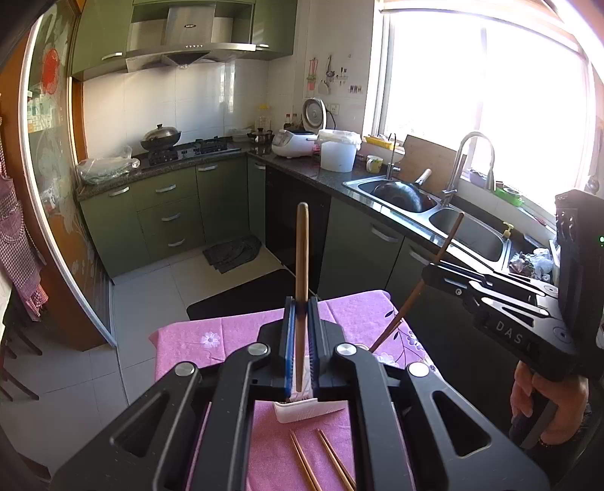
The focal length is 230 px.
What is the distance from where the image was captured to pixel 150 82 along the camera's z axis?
1224mm

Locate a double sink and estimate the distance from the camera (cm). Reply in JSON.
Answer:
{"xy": [464, 230], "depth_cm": 90.9}

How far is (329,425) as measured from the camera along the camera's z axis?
0.32 meters

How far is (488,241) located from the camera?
0.82 m

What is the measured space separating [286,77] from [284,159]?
0.97m

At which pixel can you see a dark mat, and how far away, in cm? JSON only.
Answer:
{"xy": [242, 295], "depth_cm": 150.7}

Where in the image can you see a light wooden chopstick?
(302, 246)

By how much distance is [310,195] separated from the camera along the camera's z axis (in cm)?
117.4

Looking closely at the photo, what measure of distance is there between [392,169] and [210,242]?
1471 mm

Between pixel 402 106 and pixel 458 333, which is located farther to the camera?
pixel 402 106

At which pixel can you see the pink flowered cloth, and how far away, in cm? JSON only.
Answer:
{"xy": [189, 340], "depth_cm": 44.8}

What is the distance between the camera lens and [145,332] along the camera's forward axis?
115.2cm

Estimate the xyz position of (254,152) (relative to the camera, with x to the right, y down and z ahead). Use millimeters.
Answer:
(-327, -684, 1552)

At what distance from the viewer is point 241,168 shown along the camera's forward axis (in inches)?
64.61

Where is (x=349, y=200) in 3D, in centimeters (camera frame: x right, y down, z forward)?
(21.2, -20.0, 95.7)

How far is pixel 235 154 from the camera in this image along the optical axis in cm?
154.7

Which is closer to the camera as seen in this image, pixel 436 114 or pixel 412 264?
pixel 412 264

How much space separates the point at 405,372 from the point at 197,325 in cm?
51.8

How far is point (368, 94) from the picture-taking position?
124.8 centimetres

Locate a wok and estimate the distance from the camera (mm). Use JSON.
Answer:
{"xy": [400, 193], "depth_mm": 972}

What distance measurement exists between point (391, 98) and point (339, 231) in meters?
1.05

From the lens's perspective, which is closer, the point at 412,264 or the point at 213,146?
the point at 412,264
